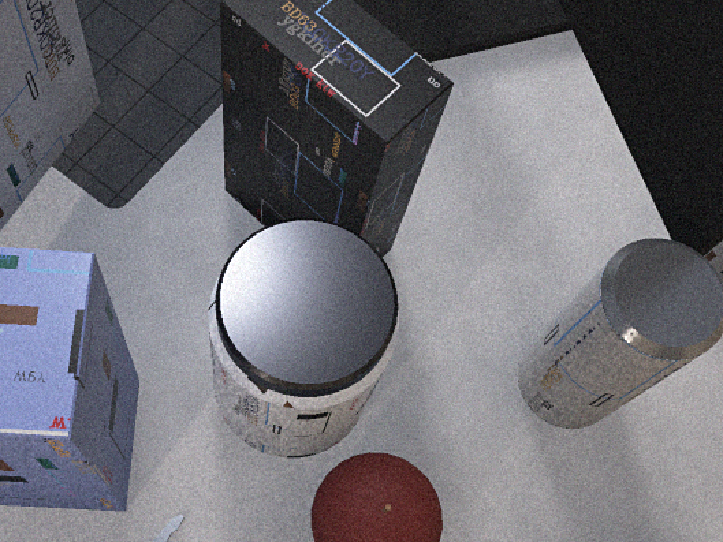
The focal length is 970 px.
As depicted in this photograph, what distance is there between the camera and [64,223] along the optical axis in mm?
522

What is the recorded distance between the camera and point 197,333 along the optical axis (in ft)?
1.667

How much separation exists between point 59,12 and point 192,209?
12.9 centimetres

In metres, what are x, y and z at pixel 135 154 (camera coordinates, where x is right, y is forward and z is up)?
(-0.128, 0.542, 0.066)

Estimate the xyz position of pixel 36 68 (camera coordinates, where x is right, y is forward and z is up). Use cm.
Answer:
(-15.8, 46.3, 9.8)

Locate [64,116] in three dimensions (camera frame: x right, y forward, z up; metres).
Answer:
(-0.161, 0.518, 0.084)

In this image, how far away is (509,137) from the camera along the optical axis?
57.6 centimetres

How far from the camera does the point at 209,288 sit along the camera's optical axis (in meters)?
0.518

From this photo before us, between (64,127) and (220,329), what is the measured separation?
208 millimetres

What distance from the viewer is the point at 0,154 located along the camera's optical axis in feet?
1.551

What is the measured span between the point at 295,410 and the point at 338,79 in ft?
0.435

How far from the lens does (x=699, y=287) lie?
40.2cm

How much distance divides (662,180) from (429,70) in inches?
4.97

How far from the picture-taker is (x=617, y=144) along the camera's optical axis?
1.911 feet

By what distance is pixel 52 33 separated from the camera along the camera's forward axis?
18.12 inches

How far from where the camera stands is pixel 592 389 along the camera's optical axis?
44.7 cm

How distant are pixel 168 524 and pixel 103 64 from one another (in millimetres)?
269
